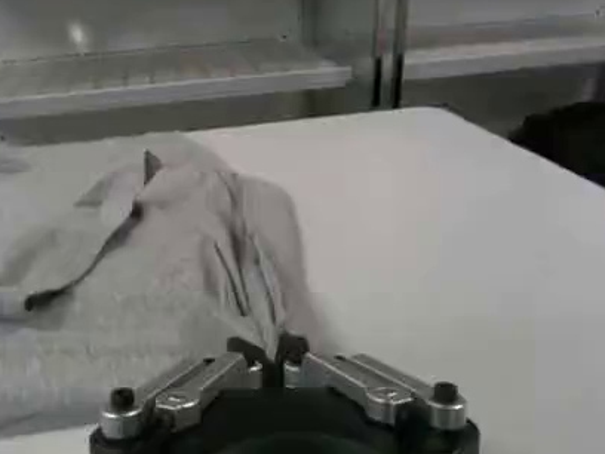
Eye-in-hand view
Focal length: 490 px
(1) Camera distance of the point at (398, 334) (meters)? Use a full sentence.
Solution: In this image, the depth of the point at (398, 334) is roughly 0.236m.
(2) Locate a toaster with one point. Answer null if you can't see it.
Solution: null
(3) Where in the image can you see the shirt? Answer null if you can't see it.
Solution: (42, 287)
